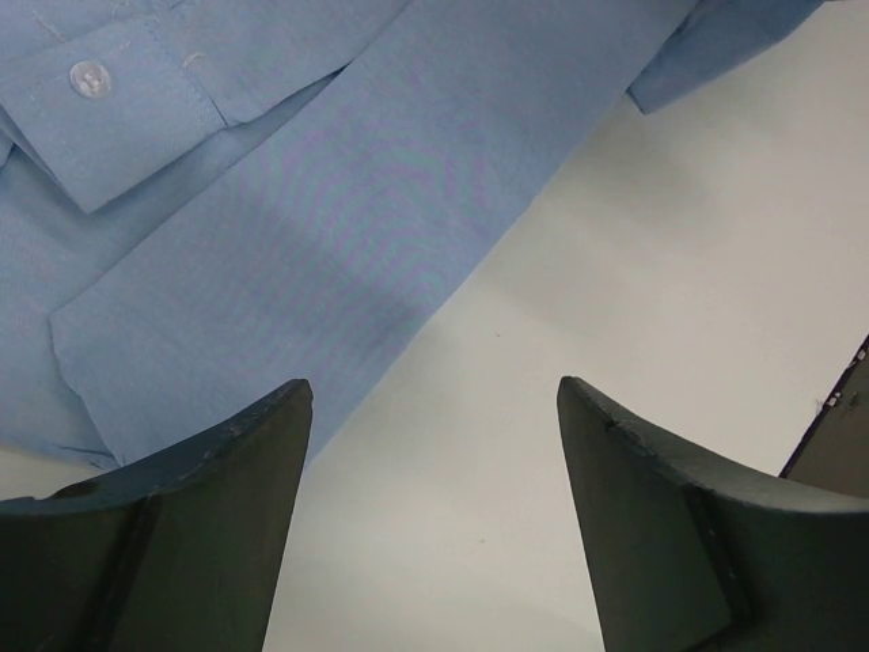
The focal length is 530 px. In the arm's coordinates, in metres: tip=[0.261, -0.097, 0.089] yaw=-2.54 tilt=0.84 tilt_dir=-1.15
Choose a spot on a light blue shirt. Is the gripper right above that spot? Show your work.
Light blue shirt: pixel (341, 204)
Where the gripper would land: (403, 351)
Error right in the picture ≈ -0.025 m
Error up in the picture ≈ 0.061 m
Picture right, in the arm's axes = (cos(yaw), sin(yaw)) = (cos(-2.54), sin(-2.54)) = (-0.824, -0.566)
Picture up, in the arm's axes = (-sin(yaw), cos(yaw)) = (0.566, -0.824)
Move = error right · picture right + error up · picture up = -0.025 · (-0.824, -0.566) + 0.061 · (0.566, -0.824) = (0.055, -0.036) m
Goal = tip + move = (0.261, -0.097) + (0.055, -0.036) = (0.316, -0.133) m
Distance to move = √(0.055² + (-0.036)²) = 0.066 m
Lined up (within 0.02 m)? 0.066 ≥ 0.02, so no
